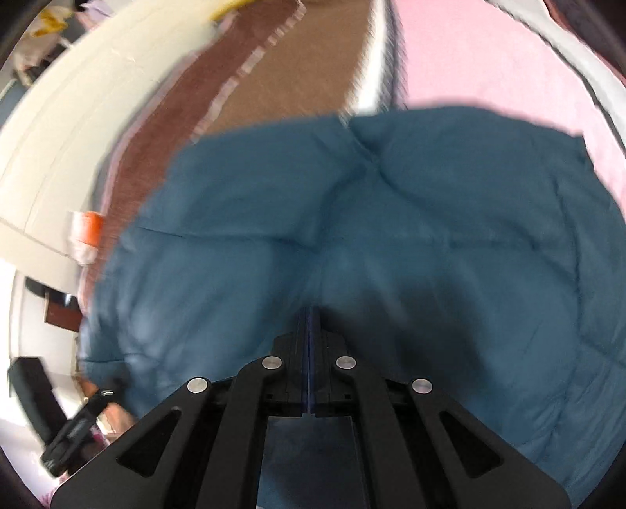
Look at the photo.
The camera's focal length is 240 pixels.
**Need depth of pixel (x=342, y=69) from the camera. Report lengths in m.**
Roughly 0.256 meters.

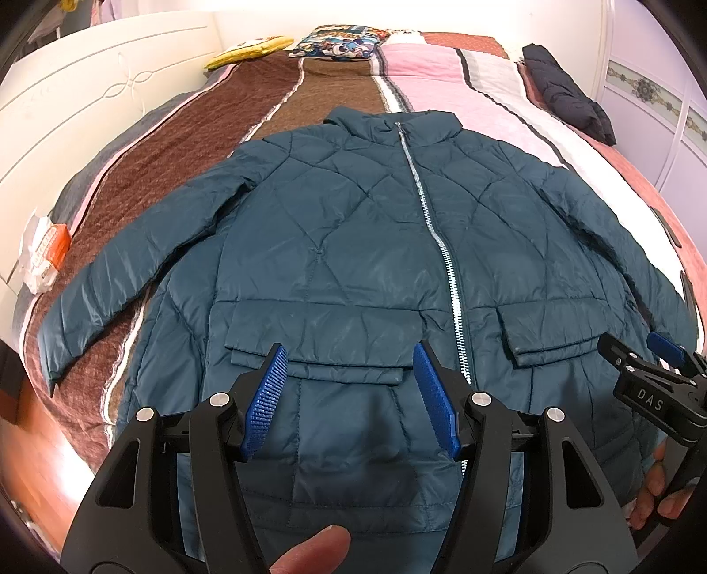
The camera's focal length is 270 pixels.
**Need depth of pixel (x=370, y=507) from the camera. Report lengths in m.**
Roughly 0.121 meters.

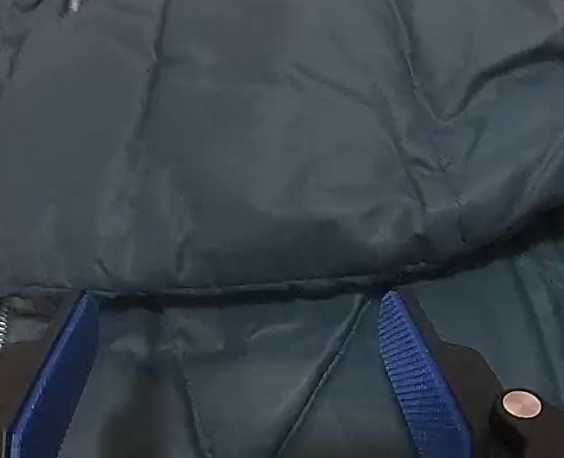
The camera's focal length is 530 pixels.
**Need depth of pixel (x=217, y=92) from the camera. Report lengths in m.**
Roughly 0.177 meters.

